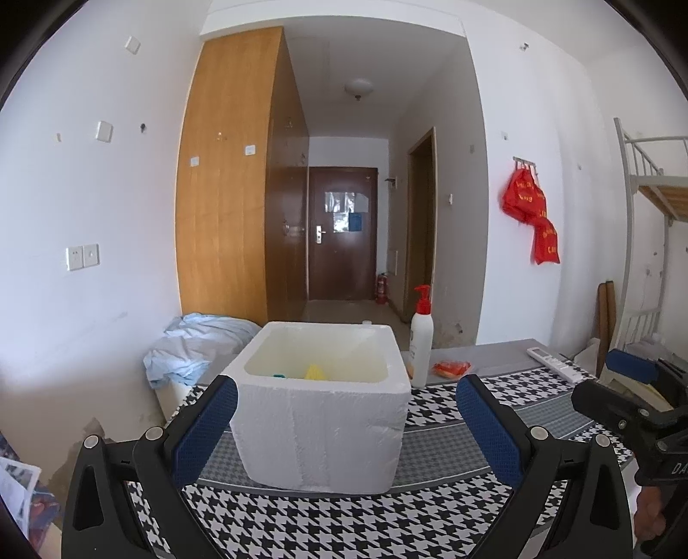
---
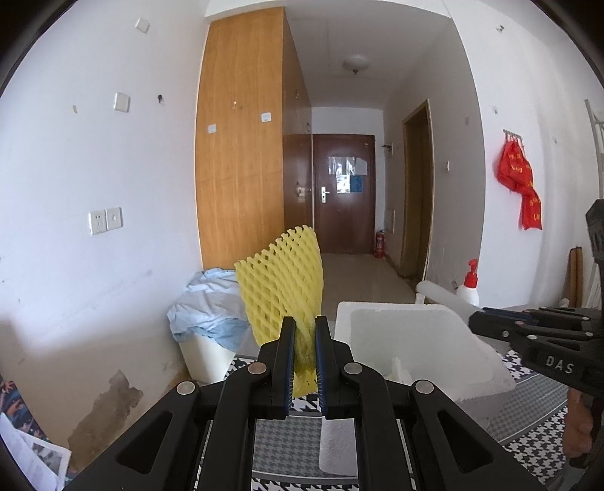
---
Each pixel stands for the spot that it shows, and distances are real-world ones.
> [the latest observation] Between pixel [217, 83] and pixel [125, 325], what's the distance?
~153 cm
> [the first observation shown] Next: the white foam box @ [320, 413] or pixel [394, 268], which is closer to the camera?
The white foam box @ [320, 413].
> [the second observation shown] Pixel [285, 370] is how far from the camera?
Estimated at 8 cm.
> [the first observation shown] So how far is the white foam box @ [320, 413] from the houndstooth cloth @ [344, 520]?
I'd say 15 cm.
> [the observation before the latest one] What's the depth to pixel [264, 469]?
I'd estimate 25 cm.
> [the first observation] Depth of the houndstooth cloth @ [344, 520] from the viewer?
It's about 22 cm away.
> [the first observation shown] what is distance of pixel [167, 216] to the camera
The depth is 123 cm.
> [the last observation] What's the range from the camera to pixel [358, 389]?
Around 7 cm.
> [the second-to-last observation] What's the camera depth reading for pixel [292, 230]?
Roughly 244 cm.
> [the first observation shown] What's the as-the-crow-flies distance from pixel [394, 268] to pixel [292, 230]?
My estimate is 162 cm.
